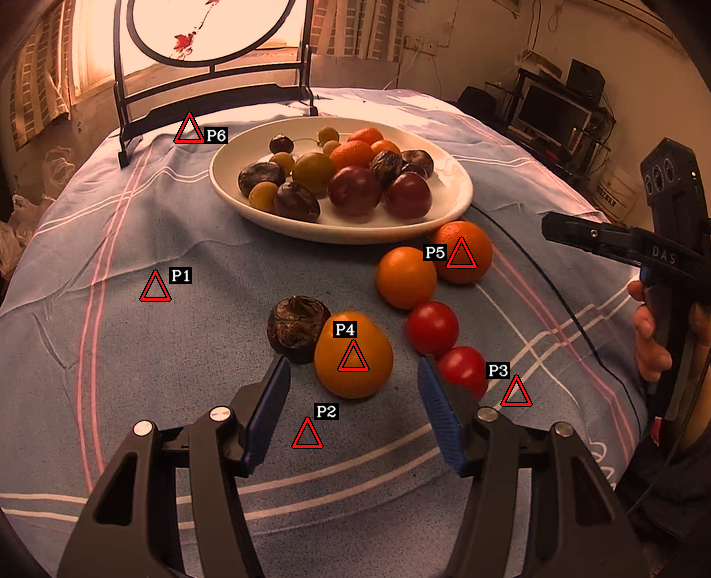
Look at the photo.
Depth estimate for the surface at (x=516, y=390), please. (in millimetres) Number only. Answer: 141
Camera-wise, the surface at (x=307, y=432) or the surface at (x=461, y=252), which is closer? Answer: surface at (x=307, y=432)
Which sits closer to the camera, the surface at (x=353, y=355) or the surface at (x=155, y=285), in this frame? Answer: surface at (x=353, y=355)
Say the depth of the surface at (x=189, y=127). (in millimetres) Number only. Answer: 363
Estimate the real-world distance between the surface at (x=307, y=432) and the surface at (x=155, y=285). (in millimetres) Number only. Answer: 146
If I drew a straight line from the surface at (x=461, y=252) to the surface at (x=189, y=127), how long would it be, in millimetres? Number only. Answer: 490
